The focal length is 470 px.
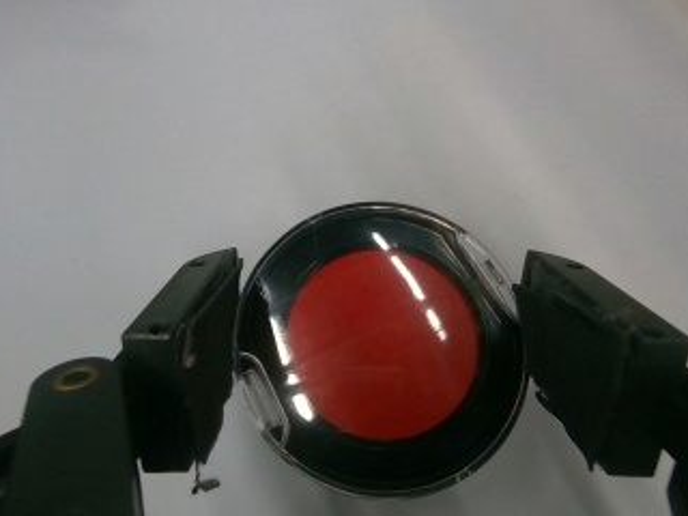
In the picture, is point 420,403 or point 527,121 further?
point 527,121

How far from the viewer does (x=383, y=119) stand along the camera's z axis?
182 millimetres

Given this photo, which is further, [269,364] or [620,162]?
[620,162]

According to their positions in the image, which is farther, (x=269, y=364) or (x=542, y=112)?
(x=542, y=112)

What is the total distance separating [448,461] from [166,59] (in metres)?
0.184

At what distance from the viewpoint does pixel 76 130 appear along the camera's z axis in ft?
0.572

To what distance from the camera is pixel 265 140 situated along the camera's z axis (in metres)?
0.176

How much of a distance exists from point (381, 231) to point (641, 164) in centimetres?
14.0

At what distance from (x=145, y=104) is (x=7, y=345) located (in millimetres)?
99

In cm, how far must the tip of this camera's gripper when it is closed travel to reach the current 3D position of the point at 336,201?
6.1

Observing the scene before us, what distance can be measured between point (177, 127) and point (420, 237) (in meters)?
0.124

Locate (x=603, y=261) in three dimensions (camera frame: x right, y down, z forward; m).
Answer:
(0.089, 0.001, 0.162)

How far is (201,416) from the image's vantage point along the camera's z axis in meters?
0.071

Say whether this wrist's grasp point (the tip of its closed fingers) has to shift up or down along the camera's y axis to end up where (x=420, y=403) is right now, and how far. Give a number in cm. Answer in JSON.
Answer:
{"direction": "down", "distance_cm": 1.8}

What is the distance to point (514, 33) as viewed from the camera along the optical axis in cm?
20.3

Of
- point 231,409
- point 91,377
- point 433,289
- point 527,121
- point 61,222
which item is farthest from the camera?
point 527,121

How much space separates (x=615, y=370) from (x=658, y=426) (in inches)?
0.42

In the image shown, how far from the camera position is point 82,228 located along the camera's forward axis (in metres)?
0.159

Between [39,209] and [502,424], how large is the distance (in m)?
0.163

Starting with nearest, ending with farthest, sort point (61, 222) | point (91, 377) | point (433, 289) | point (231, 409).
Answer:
point (91, 377)
point (433, 289)
point (231, 409)
point (61, 222)

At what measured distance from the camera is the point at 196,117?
0.179m

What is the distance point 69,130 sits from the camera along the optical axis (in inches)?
6.86

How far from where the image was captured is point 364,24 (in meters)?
0.201

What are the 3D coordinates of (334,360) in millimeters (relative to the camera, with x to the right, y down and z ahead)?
(-2, 18, 82)

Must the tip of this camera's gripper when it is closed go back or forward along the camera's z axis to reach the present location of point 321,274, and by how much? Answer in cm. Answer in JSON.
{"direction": "back", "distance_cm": 2.5}

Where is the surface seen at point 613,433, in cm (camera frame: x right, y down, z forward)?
(3.9, 2.5, 6.8)

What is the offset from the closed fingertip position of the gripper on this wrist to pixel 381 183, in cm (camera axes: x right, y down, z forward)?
(0.8, -3.3, 5.8)
